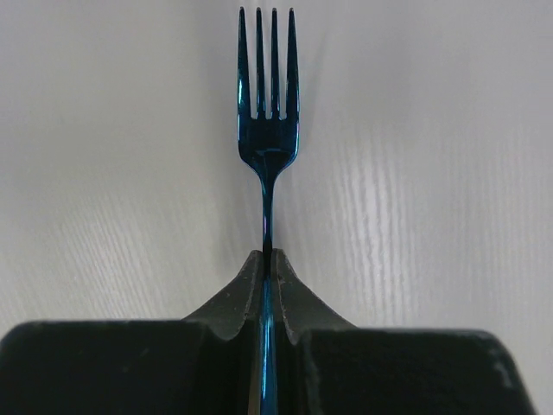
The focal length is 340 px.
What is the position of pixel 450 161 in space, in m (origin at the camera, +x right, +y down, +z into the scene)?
(0.076, -0.022, 0.147)

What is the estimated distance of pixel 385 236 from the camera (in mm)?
155

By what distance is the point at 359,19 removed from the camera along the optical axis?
13.3cm

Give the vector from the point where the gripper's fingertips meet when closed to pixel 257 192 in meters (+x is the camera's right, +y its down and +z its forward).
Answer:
(-0.005, -0.028, 0.001)

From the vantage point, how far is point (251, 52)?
0.135m

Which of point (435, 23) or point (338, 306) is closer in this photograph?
point (435, 23)

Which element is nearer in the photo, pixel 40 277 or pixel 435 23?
pixel 435 23

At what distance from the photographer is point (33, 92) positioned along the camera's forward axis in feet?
0.458

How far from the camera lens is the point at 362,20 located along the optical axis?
0.133m

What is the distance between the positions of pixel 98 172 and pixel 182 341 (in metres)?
0.137

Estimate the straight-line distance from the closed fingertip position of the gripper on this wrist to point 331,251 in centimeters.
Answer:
3.0

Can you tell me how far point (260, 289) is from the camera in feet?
0.328

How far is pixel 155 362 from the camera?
0.104ft

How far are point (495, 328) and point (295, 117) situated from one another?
0.473 feet

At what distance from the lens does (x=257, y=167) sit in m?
0.136

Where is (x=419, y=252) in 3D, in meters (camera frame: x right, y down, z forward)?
(0.067, 0.020, 0.157)

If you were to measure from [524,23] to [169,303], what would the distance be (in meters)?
0.194

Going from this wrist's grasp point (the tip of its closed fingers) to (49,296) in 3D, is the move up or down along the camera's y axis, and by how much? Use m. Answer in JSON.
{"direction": "down", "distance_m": 0.022}

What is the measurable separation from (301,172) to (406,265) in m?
0.067

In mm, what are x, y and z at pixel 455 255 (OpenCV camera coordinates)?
(84, 21, 158)

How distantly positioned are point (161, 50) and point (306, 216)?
92mm

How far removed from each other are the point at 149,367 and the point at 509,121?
166mm

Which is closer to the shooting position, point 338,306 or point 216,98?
point 216,98

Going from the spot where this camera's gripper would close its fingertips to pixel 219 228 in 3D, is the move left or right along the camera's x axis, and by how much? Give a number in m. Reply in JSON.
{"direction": "left", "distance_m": 0.022}

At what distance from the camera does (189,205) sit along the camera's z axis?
0.152m
